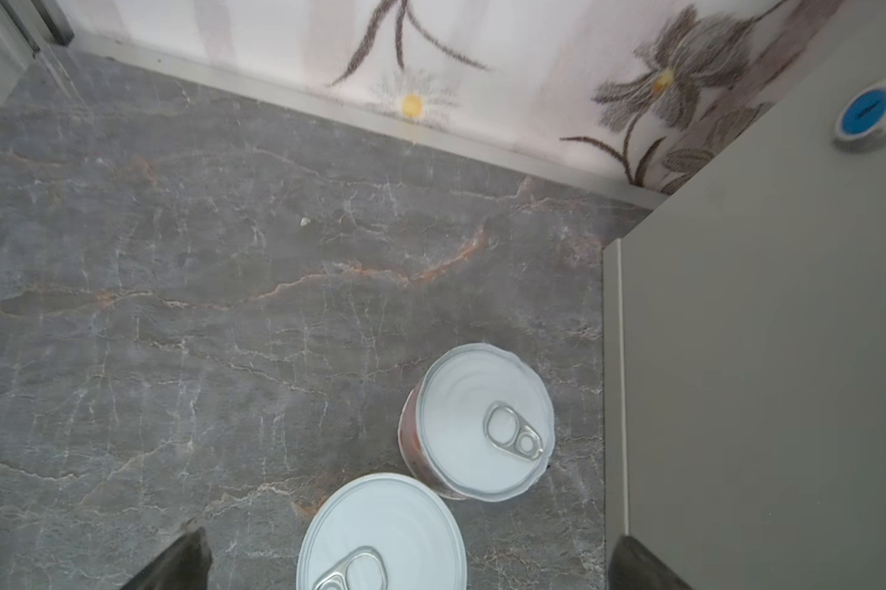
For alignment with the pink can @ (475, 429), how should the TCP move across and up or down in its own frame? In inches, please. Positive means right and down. +1.5, +2.0
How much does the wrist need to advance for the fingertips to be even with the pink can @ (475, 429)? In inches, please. 3.9
